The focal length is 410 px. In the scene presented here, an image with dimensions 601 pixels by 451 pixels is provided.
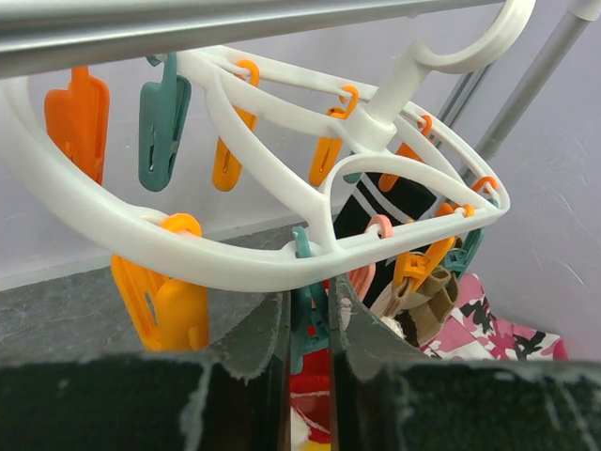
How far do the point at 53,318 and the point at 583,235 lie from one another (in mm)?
799

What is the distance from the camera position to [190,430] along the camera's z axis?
30mm

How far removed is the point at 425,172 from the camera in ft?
0.687

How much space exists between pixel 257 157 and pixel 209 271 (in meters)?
0.052

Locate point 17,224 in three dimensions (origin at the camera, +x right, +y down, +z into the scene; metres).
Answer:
(-0.365, -0.002, 0.536)

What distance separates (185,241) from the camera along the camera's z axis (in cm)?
9.7

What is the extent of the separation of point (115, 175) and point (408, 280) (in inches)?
17.65

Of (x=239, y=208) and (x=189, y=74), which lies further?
(x=239, y=208)

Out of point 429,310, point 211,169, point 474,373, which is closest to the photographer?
point 474,373

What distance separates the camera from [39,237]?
1.861 ft

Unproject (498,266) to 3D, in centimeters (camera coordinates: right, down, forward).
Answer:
(38.6, 8.0, 77.4)

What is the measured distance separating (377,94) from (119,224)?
0.138 meters

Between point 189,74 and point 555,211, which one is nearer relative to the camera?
point 189,74

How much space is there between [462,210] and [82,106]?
0.179 meters

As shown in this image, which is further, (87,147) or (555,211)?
(555,211)

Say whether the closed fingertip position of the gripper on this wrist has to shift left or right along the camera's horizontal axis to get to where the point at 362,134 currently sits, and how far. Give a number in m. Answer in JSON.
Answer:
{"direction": "right", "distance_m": 0.025}

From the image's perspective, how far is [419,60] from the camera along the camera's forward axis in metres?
0.175

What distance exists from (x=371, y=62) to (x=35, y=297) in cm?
58.8

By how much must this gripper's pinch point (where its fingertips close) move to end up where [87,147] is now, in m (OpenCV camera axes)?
(-0.086, -0.049, 0.010)

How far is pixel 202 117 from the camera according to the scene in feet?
1.799

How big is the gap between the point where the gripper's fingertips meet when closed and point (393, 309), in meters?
0.125

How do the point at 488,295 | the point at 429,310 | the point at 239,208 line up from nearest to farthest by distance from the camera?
1. the point at 429,310
2. the point at 239,208
3. the point at 488,295

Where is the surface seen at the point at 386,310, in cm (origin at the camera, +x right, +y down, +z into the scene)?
(5.6, 5.5, 26.1)

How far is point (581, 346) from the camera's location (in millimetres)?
668

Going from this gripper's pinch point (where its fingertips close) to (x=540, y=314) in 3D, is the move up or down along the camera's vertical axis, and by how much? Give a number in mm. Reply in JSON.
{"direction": "down", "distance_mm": 143}

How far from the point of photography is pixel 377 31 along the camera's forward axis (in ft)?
1.905

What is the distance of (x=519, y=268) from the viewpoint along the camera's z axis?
736mm
